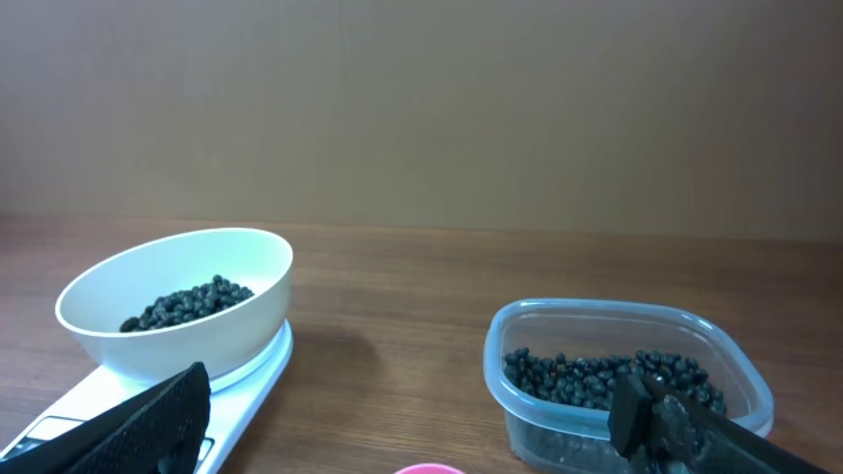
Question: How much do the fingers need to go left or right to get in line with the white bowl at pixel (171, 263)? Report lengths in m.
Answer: 0.230 m left

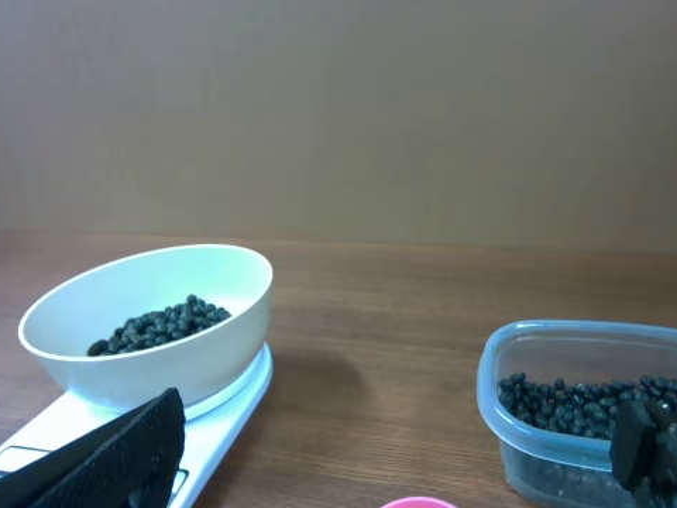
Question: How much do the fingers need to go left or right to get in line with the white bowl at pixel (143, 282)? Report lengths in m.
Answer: 0.230 m left

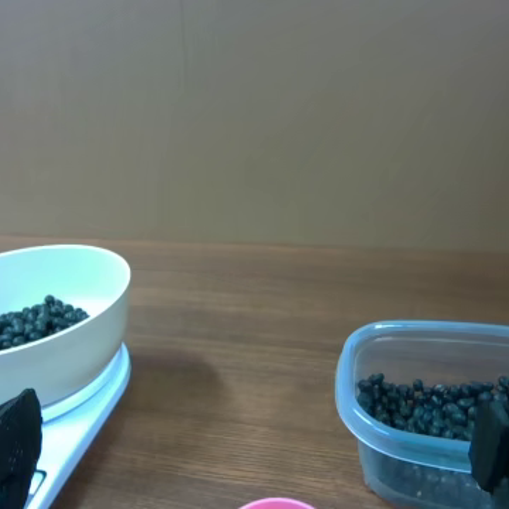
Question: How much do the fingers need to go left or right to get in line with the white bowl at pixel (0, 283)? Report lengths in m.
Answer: 0.230 m left

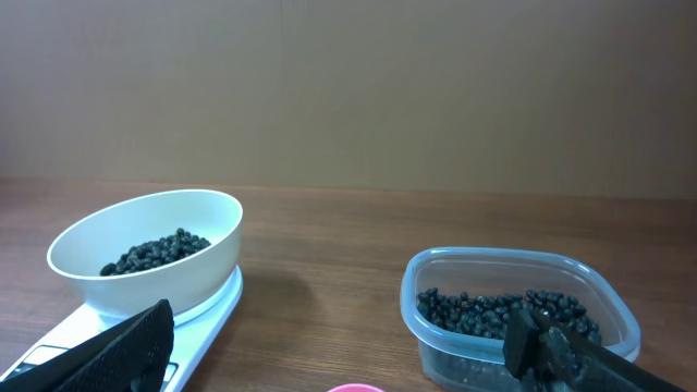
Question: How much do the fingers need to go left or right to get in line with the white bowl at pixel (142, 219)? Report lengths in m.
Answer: 0.230 m left

